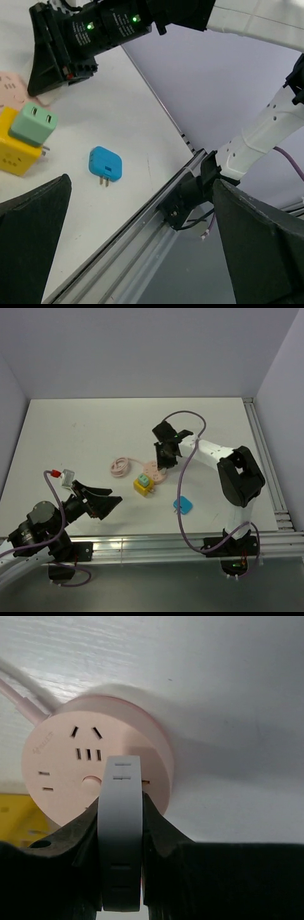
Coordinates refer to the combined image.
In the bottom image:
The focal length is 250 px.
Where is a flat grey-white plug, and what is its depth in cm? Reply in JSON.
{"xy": [121, 831], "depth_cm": 8.9}
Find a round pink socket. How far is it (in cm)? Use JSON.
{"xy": [68, 765], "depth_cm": 15.4}
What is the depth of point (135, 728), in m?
0.138
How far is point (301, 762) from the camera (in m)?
0.156
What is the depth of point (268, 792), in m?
0.171
